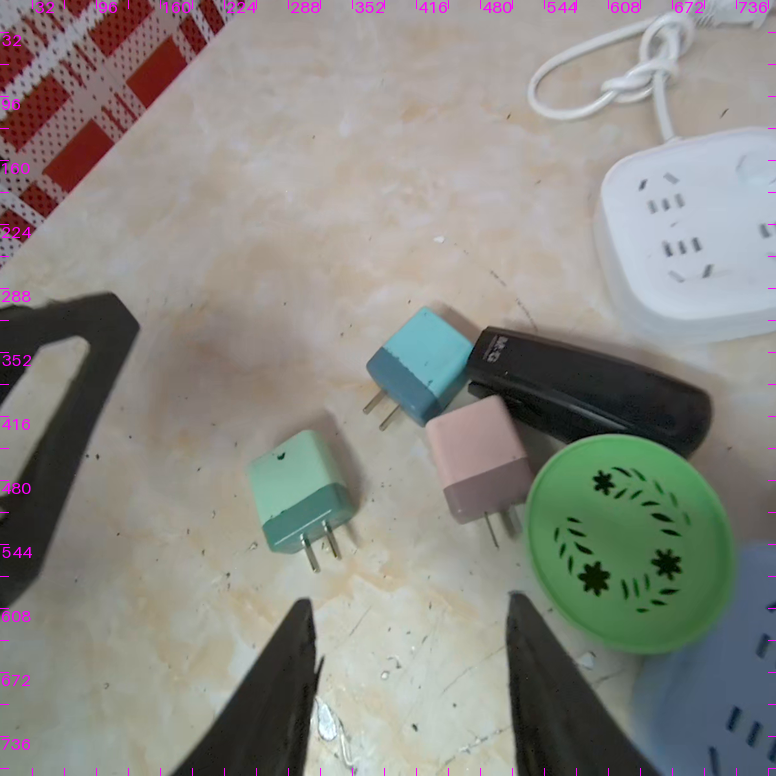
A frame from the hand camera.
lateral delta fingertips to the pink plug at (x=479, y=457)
3.6 cm to the right
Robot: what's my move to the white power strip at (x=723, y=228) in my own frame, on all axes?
15.4 cm to the right, 5.4 cm up and 15.0 cm forward
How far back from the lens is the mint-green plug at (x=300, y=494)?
~20.9 cm
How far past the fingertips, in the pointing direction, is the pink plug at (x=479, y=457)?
~9.9 cm
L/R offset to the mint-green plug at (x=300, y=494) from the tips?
4.8 cm to the left
